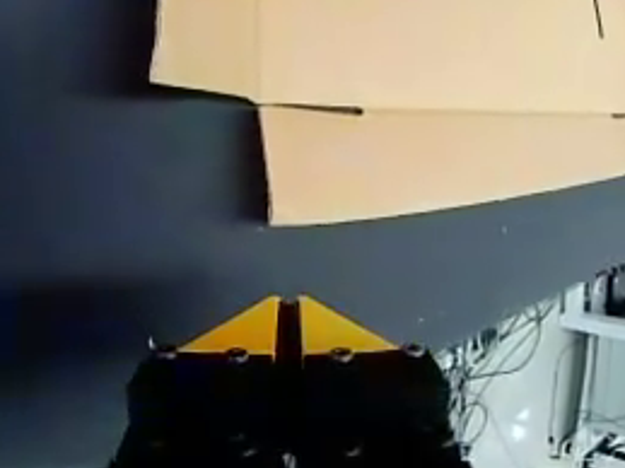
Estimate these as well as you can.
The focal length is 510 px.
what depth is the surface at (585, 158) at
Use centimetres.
I'd estimate 24.1 cm.
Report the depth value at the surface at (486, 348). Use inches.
That's 54.5 in.
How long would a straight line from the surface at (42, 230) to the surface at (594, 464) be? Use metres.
I'd say 2.433 m.
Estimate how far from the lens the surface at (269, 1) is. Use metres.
I'd say 0.147 m.
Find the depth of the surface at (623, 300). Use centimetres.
It's roughly 166.7 cm from the lens.
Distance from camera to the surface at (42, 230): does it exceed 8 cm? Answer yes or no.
yes
